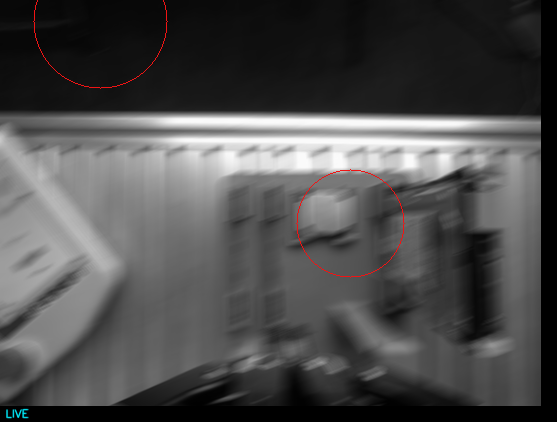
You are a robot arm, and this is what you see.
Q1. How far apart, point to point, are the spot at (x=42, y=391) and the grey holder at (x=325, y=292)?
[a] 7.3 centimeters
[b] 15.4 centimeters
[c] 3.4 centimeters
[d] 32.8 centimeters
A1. [d]

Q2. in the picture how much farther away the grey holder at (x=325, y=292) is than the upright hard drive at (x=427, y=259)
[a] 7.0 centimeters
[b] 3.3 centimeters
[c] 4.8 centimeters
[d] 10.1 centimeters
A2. [d]

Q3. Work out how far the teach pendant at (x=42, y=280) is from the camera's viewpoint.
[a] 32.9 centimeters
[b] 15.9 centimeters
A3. [a]

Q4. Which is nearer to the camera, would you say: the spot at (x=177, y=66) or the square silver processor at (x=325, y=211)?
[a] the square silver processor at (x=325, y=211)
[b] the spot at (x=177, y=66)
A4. [a]

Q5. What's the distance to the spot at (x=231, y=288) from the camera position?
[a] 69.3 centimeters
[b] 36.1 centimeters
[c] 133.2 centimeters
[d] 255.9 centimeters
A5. [b]

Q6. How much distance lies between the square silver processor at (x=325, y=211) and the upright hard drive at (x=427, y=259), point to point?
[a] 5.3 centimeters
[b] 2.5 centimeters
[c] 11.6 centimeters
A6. [c]

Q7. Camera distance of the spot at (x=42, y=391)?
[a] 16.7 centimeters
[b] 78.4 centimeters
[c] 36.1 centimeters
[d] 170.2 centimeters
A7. [c]

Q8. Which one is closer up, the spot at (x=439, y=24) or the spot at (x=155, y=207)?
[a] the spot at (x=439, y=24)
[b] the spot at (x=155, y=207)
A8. [b]

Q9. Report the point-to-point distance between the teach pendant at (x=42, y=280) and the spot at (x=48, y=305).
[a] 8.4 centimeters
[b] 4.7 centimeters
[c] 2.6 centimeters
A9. [c]

